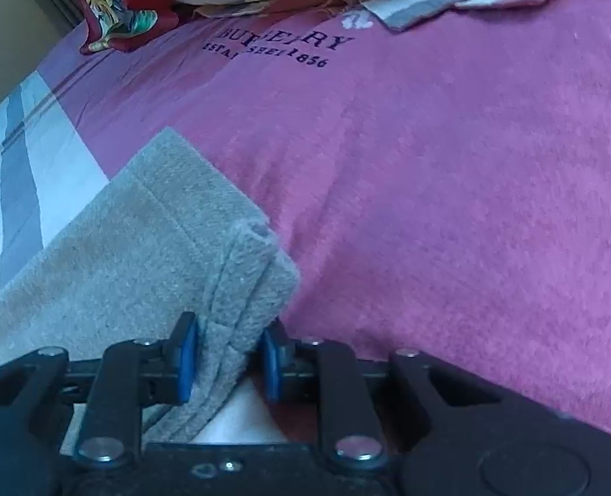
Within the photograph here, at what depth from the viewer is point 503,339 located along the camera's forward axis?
3.92 inches

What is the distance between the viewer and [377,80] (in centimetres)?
19.5

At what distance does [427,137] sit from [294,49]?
144 mm

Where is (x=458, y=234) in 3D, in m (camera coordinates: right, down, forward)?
(0.046, -0.004, 0.124)

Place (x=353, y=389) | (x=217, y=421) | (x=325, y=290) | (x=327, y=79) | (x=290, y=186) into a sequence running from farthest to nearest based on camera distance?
(x=327, y=79)
(x=290, y=186)
(x=325, y=290)
(x=217, y=421)
(x=353, y=389)

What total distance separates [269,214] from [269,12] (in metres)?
0.240

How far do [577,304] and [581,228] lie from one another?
23mm

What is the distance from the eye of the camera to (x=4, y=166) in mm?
444

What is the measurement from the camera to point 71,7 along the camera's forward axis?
1.414 meters

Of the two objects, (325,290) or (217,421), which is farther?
(325,290)

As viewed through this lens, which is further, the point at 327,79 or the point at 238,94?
the point at 238,94

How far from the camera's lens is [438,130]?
15.4 centimetres

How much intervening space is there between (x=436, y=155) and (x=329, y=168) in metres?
0.047

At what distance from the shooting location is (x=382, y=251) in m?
0.137

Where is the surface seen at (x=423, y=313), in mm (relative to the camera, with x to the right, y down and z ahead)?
(33, 18, 116)

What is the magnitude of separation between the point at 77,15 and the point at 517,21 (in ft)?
6.118

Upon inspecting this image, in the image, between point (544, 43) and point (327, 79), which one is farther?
point (327, 79)

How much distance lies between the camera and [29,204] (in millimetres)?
321

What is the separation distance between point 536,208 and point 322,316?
0.072m

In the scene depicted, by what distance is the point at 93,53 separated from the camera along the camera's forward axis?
576 millimetres

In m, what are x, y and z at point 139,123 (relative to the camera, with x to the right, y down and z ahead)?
(-0.125, -0.095, 0.305)

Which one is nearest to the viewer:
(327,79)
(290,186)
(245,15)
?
(290,186)

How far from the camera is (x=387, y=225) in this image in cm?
14.2
